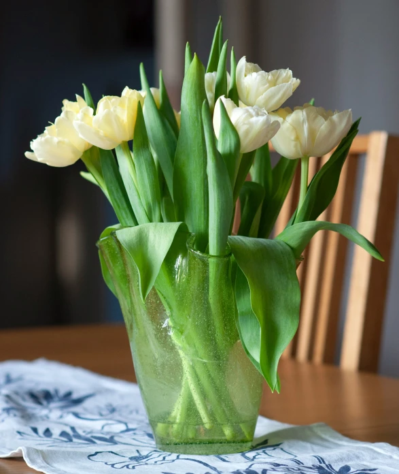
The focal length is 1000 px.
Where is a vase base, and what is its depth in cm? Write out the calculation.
Position in the image: (206, 448)
Edges: (157, 448), (251, 447)
Size in pixels = sqrt((251 - 157)^2 + (448 - 447)^2) = 94 px
Real size ≈ 9.5 cm
Depth = focal length * real size / size in pixels = 1000 * 9.5 / 94 = 101.1 cm
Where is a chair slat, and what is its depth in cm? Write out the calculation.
Position in the image: (334, 267)
Edges: (320, 363), (351, 152)
Size in pixels = sqrt((351 - 320)^2 + (363 - 152)^2) = 213 px
Real size ≈ 36.8 cm
Depth = focal length * real size / size in pixels = 1000 * 36.8 / 213 = 172.8 cm
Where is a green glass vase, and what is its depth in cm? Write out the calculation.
Position in the image: (187, 349)
Edges: (114, 233), (220, 453)
Size in pixels = sqrt((220 - 114)^2 + (453 - 233)^2) = 244 px
Real size ≈ 24.3 cm
Depth = focal length * real size / size in pixels = 1000 * 24.3 / 244 = 99.6 cm
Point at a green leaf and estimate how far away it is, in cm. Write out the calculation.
Position in the image: (192, 158)
Edges: (195, 54), (198, 248)
Size in pixels = sqrt((198 - 195)^2 + (248 - 54)^2) = 194 px
Real size ≈ 18.9 cm
Depth = focal length * real size / size in pixels = 1000 * 18.9 / 194 = 97.4 cm
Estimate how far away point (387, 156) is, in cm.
163.7
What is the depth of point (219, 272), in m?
0.973
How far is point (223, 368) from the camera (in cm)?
98.8
